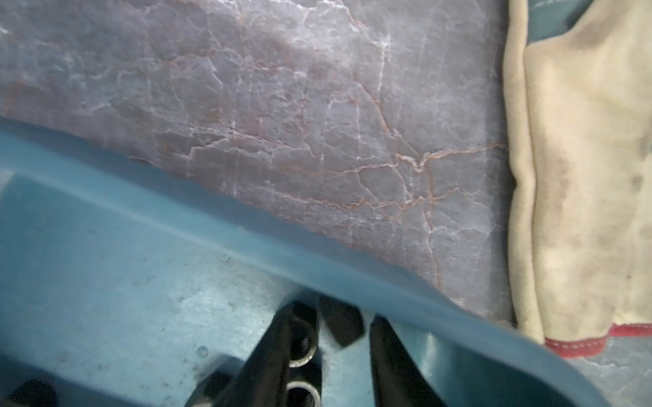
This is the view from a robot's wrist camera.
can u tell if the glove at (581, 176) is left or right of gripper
right
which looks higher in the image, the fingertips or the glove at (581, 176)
the glove at (581, 176)
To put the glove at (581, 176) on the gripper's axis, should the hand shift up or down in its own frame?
up
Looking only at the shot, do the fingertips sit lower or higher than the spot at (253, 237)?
lower
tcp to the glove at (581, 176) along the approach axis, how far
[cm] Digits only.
2.6
